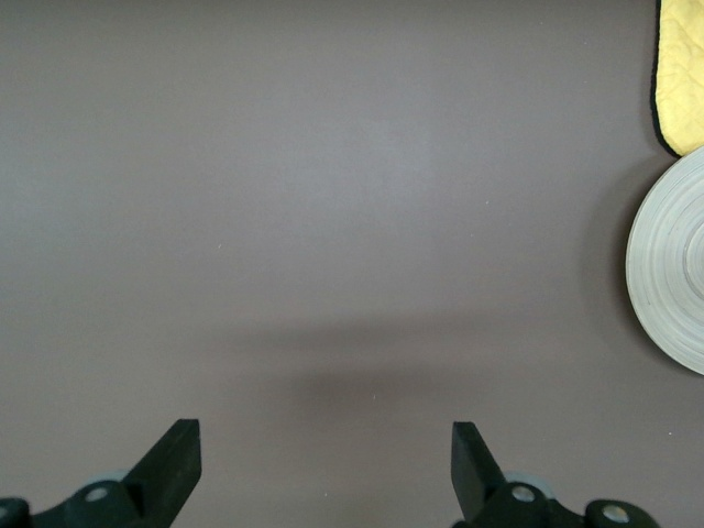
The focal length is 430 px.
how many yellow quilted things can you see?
there's one, partly in view.
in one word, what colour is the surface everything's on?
grey
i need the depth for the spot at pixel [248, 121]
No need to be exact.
about 53 centimeters
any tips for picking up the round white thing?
grip it by the rim
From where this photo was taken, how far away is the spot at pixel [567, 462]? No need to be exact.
about 55 centimeters
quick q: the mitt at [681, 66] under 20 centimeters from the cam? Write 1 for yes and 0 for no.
0
